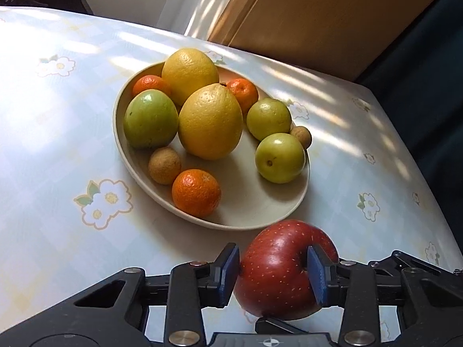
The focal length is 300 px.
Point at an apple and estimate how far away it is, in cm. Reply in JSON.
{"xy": [271, 287], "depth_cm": 14.5}
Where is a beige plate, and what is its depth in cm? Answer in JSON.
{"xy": [254, 202], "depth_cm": 27.2}
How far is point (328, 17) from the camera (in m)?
0.447
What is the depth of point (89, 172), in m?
0.201
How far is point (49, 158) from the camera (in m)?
0.185
